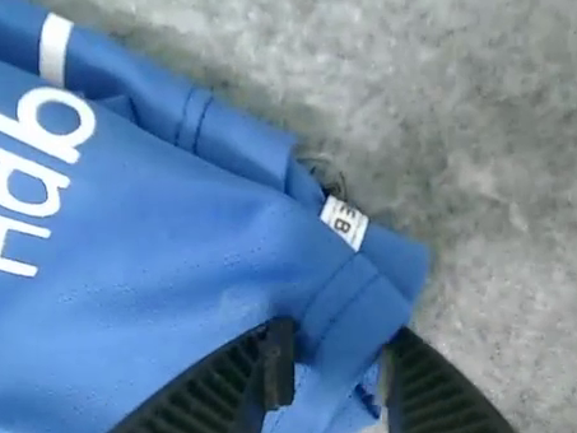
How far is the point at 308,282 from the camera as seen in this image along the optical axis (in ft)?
0.41

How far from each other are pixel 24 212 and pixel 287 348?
5.9 cm

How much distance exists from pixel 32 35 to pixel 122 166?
3.0 centimetres

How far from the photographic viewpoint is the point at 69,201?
4.57 inches

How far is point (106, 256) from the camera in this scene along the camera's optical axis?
123mm

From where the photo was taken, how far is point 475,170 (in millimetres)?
133

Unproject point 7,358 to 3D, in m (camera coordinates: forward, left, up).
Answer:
(0.134, 0.063, -0.032)

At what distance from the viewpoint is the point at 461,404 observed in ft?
0.32

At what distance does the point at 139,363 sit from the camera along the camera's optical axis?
5.39 inches

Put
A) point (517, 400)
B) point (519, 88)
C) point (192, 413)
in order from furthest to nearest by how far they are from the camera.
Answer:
1. point (517, 400)
2. point (519, 88)
3. point (192, 413)

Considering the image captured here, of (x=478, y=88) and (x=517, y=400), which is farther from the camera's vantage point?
(x=517, y=400)

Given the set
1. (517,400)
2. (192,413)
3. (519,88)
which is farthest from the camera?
(517,400)

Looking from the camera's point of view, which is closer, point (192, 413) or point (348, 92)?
point (192, 413)

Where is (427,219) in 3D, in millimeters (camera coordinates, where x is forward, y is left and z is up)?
(139, -34, -1)

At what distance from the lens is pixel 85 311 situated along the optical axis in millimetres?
129

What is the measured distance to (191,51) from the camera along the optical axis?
129mm

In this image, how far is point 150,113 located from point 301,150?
3.5 centimetres

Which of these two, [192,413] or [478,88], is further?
[478,88]

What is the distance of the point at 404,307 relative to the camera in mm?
123

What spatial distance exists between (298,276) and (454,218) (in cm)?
4.2

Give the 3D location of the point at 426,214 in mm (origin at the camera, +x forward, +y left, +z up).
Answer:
(139, -34, 1)

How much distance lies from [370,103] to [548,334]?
79 millimetres

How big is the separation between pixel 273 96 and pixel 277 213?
29 millimetres
